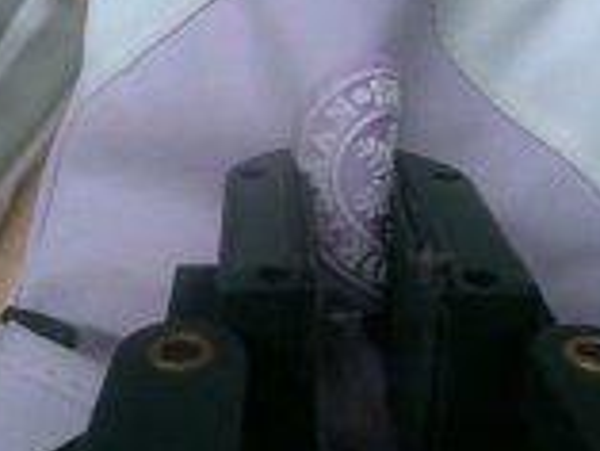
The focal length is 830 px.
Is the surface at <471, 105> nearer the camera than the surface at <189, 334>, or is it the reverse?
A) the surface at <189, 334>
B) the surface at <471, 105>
A
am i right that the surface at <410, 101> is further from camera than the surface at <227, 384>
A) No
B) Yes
B
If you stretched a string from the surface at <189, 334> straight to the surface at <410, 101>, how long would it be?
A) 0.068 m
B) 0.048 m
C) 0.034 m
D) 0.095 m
A
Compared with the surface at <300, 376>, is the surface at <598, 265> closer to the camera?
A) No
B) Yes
A
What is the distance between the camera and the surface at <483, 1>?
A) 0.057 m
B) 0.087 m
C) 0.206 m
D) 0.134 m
D
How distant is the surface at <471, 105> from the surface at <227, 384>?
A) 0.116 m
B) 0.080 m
B
